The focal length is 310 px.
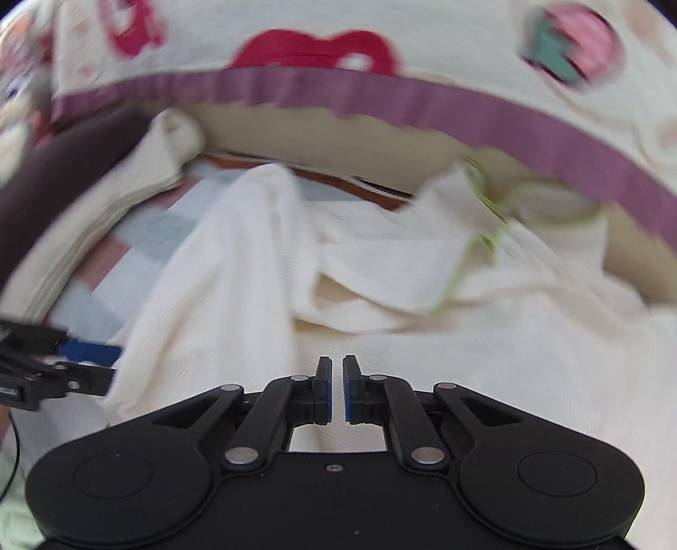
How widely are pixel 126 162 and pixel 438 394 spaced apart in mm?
399

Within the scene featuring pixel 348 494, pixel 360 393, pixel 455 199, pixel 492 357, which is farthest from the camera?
pixel 455 199

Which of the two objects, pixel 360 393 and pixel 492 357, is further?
pixel 492 357

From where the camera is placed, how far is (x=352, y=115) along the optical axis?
26.6 cm

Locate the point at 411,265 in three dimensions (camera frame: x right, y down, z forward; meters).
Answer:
(0.055, -0.020, 0.222)

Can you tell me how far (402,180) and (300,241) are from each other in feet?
0.437

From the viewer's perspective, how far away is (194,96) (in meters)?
0.325

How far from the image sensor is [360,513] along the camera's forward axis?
42 mm

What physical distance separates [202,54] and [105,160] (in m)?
0.168

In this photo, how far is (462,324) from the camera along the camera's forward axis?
0.195 m

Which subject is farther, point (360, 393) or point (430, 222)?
point (430, 222)

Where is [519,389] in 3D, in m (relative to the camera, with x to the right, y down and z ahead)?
(0.113, 0.059, 0.162)

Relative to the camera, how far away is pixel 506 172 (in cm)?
22.6

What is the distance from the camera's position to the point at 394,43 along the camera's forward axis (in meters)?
0.190

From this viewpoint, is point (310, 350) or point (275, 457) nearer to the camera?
point (275, 457)

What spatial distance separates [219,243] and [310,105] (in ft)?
0.549

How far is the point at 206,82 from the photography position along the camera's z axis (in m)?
0.300

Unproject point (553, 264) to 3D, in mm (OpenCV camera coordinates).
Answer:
(170, -22, 201)

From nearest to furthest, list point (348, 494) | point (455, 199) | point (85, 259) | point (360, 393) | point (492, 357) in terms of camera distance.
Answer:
point (348, 494) → point (360, 393) → point (492, 357) → point (455, 199) → point (85, 259)

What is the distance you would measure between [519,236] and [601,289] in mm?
95

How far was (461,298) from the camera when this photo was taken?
199 mm

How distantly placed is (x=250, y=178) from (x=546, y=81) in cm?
27.0

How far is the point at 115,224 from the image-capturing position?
1.038ft
